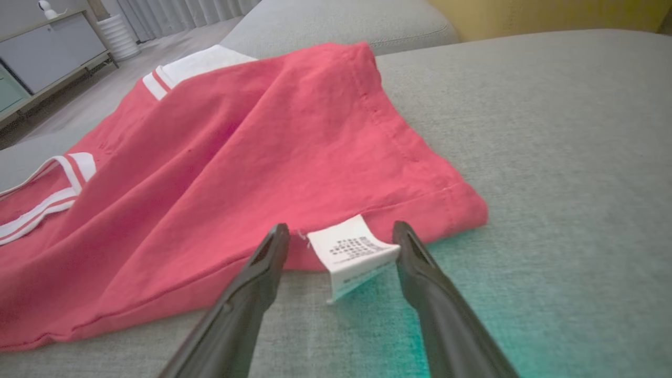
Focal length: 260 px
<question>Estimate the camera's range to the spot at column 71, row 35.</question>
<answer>The range from the camera to the spot at column 71, row 35 is 191.1 cm.</answer>
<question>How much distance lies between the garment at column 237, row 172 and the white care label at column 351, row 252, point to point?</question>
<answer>The vector from the garment at column 237, row 172 to the white care label at column 351, row 252 has a length of 7.7 cm.</answer>
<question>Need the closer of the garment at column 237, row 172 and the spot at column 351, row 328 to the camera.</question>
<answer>For the garment at column 237, row 172 versus the spot at column 351, row 328, closer to the camera is the spot at column 351, row 328.</answer>
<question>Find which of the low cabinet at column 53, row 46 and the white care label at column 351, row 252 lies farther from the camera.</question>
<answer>Of the low cabinet at column 53, row 46 and the white care label at column 351, row 252, the one with the larger depth is the low cabinet.</answer>
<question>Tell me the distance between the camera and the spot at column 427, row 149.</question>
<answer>Measured from the camera, the spot at column 427, row 149 is 13.7 cm away.</answer>
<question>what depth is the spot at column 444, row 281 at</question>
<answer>The range from the camera to the spot at column 444, row 281 is 7.7 cm.</answer>
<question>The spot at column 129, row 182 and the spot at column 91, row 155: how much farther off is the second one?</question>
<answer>The camera's distance to the spot at column 91, row 155 is greater than its distance to the spot at column 129, row 182 by 2.3 cm.</answer>
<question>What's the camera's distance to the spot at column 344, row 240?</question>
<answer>The estimated depth of the spot at column 344, row 240 from the camera is 10.7 cm.</answer>
